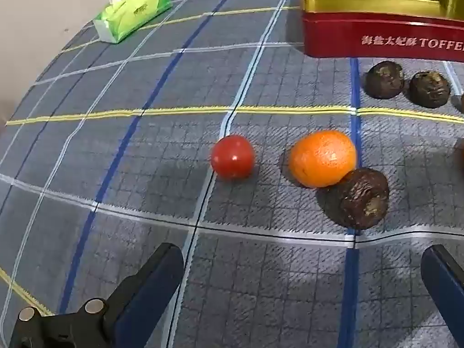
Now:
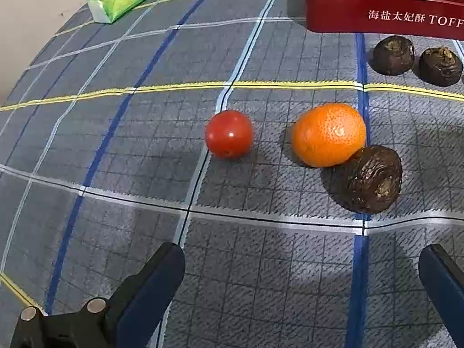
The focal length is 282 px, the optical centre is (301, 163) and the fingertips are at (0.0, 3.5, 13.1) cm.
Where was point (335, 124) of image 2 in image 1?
[327, 150]
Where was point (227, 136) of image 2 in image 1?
[231, 160]
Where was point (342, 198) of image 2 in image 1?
[335, 215]
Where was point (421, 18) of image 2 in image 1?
[413, 41]
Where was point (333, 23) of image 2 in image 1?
[329, 48]
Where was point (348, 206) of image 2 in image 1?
[341, 222]
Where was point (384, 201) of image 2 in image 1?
[373, 218]
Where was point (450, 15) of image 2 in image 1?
[441, 37]
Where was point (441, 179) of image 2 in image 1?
[426, 197]
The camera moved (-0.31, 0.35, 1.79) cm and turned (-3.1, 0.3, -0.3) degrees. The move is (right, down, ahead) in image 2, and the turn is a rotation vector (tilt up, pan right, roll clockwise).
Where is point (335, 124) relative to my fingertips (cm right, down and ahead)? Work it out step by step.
In image 1: (327, 150)
Lens distortion: small
Corrected for the turn = (327, 150) rotated by (3.1, -0.3, 0.3) degrees = (326, 135)
Disparity in y = 135 − 124 = 11 px
Pixels from centre = 135 − 163 = -28 px
Depth = (focal length × move down − pixels from centre × move ahead) ÷ disparity = (282 × 0.35 − (-28) × 1.79) ÷ 11 = (98.7 − (-50.12)) ÷ 11 = 148.82 ÷ 11 = 13.5 cm
Right of the camera = (x − centre x) × depth ÷ focal length = (335 − 301) × 13.5 ÷ 282 = 1.6 cm
Down from the camera = (y − centre y) × depth ÷ focal length = (124 − 163) × 13.5 ÷ 282 = -1.9 cm
From the fingertips = (right, down, depth) − fingertips = (1.6, -1.9, 13.5) − (0.0, 3.5, 13.1) = (1.6, -5.4, 0.4) cm
If I closed now, would that point be between the fingertips? no
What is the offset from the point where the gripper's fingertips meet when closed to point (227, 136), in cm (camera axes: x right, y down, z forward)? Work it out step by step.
In image 1: (231, 160)
Lens distortion: small
Corrected for the turn = (231, 160) rotated by (3.1, -0.3, 0.3) degrees = (229, 144)
Disparity in y = 144 − 136 = 8 px, too small to triangulate
Depth ≈ 16.0 cm
Right of the camera = (x − centre x) × depth ÷ focal length = (227 − 301) × 16.0 ÷ 282 = -4.2 cm
Down from the camera = (y − centre y) × depth ÷ focal length = (136 − 163) × 16.0 ÷ 282 = -1.5 cm
From the fingertips = (right, down, depth) − fingertips = (-4.2, -1.5, 16.0) − (0.0, 3.5, 13.1) = (-4.2, -5.0, 2.9) cm
If I closed now, would that point be between the fingertips? no
